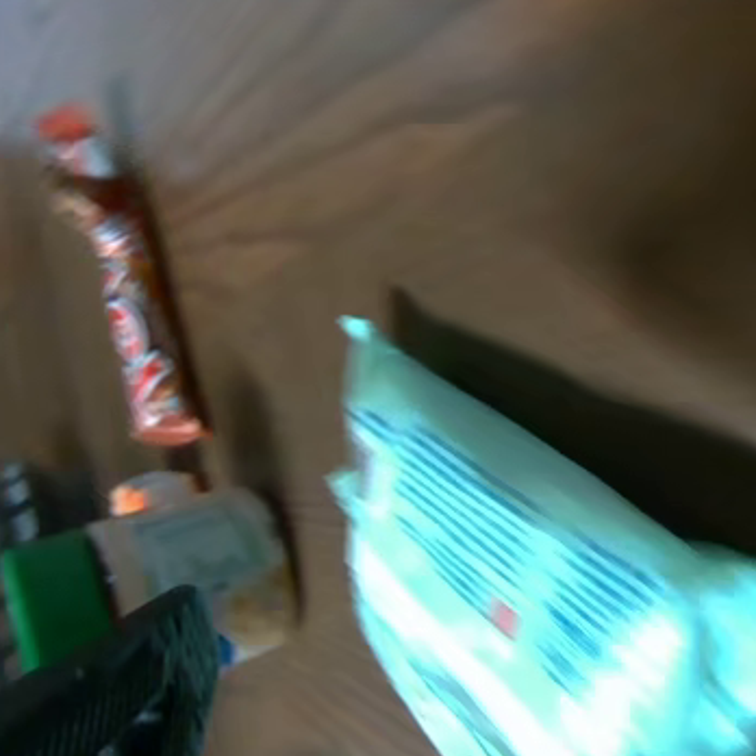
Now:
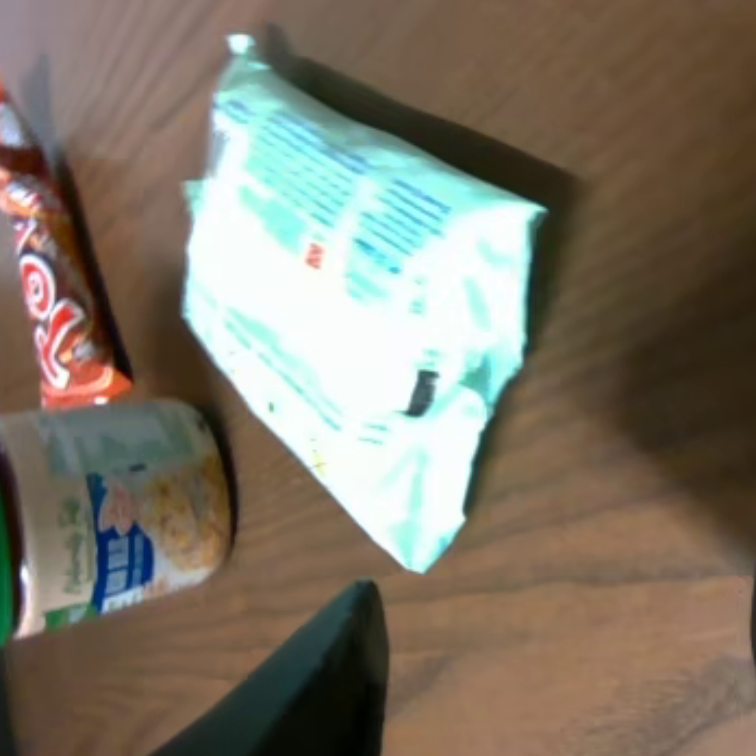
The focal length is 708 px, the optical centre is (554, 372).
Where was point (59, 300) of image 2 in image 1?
[150, 352]
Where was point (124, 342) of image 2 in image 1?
[206, 399]
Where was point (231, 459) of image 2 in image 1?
[299, 567]
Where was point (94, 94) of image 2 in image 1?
[173, 162]
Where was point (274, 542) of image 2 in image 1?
[332, 651]
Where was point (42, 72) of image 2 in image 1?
[122, 95]
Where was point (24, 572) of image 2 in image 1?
hidden
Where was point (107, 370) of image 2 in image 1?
[191, 423]
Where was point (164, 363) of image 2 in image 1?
[240, 446]
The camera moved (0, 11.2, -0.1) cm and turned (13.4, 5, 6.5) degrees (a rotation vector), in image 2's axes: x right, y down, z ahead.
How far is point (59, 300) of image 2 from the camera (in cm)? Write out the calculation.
Match in image 1: (150, 352)
Lens distortion: small
Without the rotation = (150, 352) rotated by (-13.4, -5, -6.5) degrees = (60, 578)
Disparity in y = 578 − 300 = 278 px
Pixels from centre = 578 − 372 = 206 px
Depth = (focal length × move down − pixels from centre × move ahead) ÷ disparity = (708 × 11.2 − 206 × (-0.1)) ÷ 278 = (7929.6 − (-20.6)) ÷ 278 = 7950.2 ÷ 278 = 28.6 cm
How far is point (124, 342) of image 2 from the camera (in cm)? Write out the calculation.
Match in image 1: (206, 399)
Lens distortion: small
Without the rotation = (206, 399) rotated by (-13.4, -5, -6.5) degrees = (123, 623)
Disparity in y = 623 − 342 = 281 px
Pixels from centre = 623 − 372 = 251 px
Depth = (focal length × move down − pixels from centre × move ahead) ÷ disparity = (708 × 11.2 − 251 × (-0.1)) ÷ 281 = (7929.6 − (-25.1)) ÷ 281 = 7954.7 ÷ 281 = 28.3 cm
